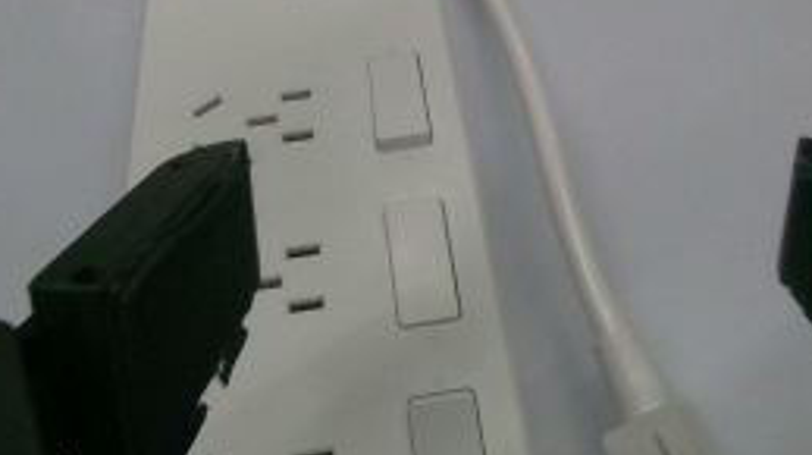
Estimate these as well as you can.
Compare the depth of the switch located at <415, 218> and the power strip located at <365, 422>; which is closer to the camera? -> The power strip.
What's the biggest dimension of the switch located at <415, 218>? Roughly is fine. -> 3 cm.
